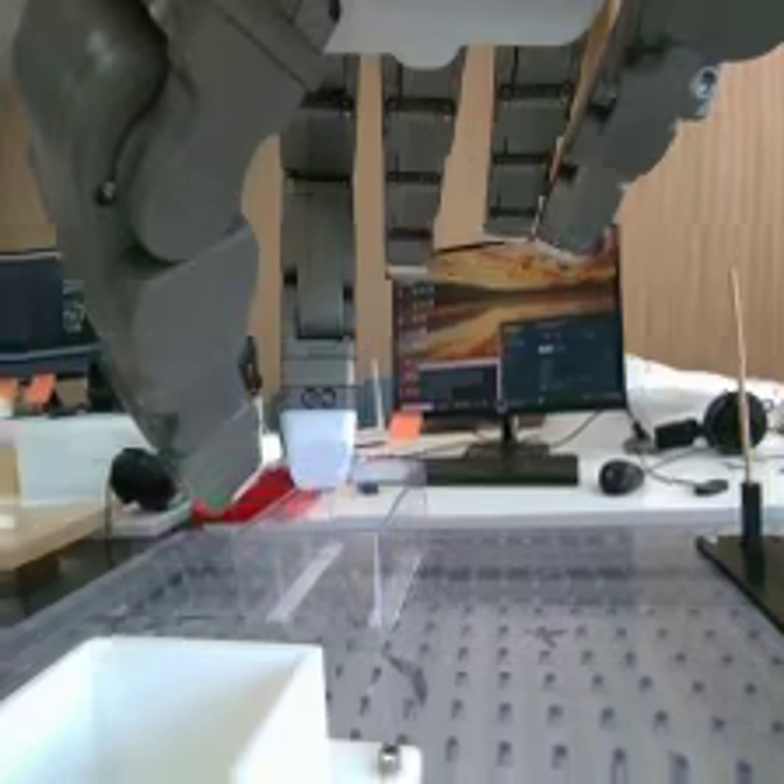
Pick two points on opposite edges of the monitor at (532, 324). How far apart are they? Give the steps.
Real size ≈ 51.1 cm
Edge pixels: (396, 332), (620, 320)
Apparent size = √((620 − 396)² + (332 − 320)²) = 224 px
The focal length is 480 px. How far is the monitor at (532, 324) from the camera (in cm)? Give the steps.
Depth = focal length × real size / apparent size = 480 × 51.1 / 224 = 109.5 cm
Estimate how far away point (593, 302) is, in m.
1.051
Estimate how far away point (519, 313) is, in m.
1.103
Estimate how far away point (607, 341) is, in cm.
103.7
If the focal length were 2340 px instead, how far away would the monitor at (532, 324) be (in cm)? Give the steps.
Depth = focal length × real size / apparent size = 2340 × 51.1 / 224 = 533.8 cm
